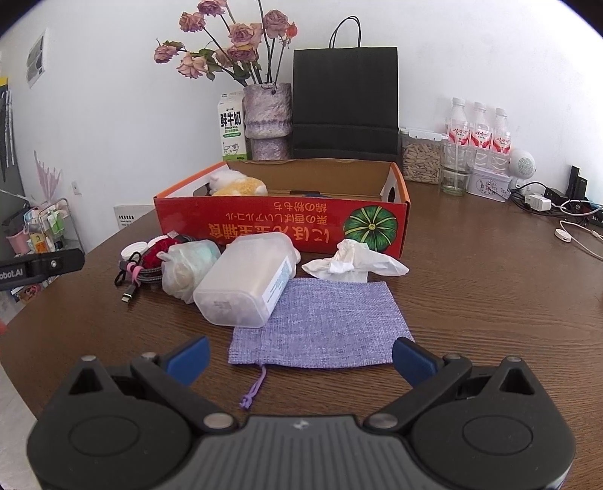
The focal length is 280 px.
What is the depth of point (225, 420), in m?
0.06
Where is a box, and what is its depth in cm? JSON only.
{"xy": [283, 222], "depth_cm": 32.0}
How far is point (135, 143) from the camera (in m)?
0.92
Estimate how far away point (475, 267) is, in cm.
30.1
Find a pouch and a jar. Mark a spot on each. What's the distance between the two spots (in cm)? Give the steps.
Pouch: pixel (320, 326), depth ≈ 22.2 cm
Jar: pixel (244, 279), depth ≈ 21.8 cm
Gap in the image plane ≈ 7.1 cm
Depth gap = 22.2 − 21.8 = 0.4 cm
Total distance = √(gap in the image plane² + depth gap²) = √(7.1² + 0.4²) = 7.1 cm
